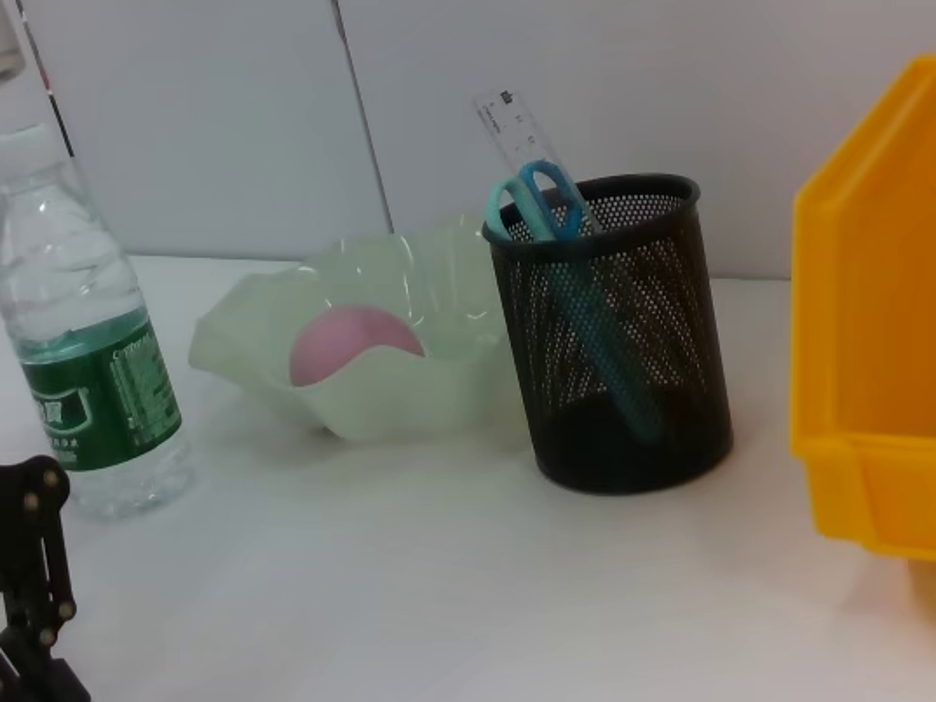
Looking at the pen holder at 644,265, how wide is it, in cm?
7.8
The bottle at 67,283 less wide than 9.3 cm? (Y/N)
Y.
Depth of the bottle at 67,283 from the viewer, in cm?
45.9
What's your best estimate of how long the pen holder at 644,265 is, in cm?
13.2
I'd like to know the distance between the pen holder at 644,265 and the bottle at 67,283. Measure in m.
0.244
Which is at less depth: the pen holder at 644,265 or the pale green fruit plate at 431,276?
pen holder
